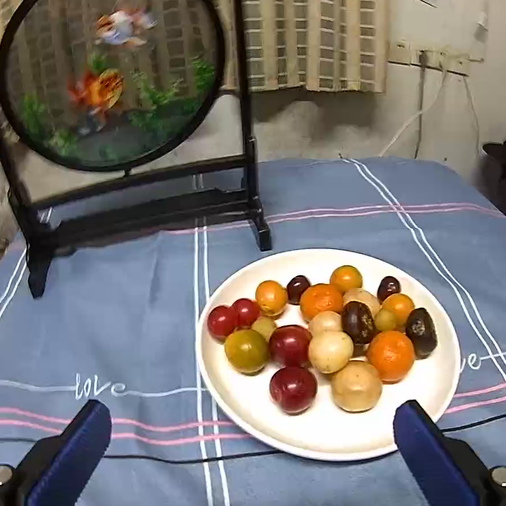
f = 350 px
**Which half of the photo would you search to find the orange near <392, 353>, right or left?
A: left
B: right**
B

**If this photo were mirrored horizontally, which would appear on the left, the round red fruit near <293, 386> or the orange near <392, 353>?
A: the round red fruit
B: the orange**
B

